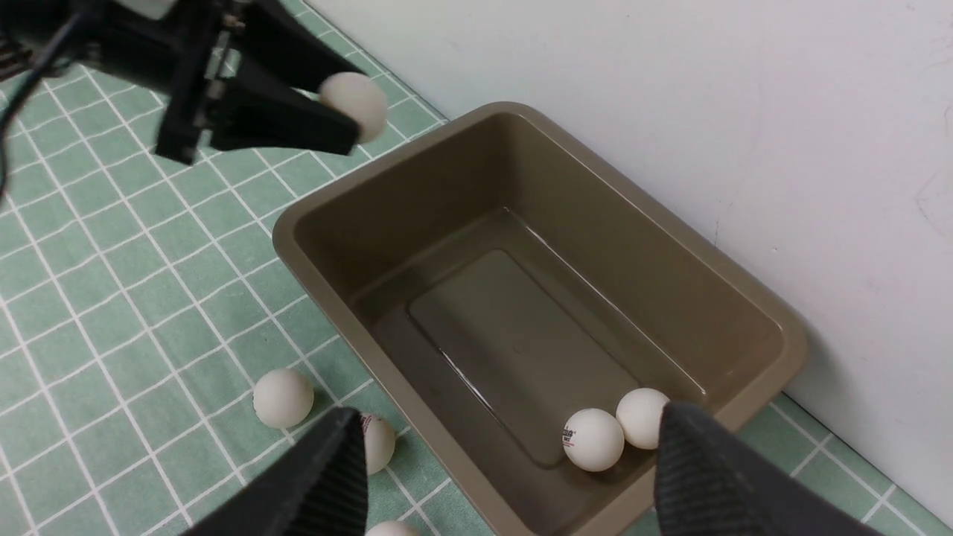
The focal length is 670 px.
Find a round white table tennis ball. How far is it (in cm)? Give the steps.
Pixel: (593, 441)
Opposite edges: (593, 409), (593, 471)
Span in pixels = 471 - 409 = 62 px
Real span ≈ 3.9 cm
Depth = focal length * real span / span in pixels = 670 * 3.9 / 62 = 42.1 cm
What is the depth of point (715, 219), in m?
0.456
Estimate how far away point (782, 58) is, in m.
0.352
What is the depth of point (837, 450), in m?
0.466
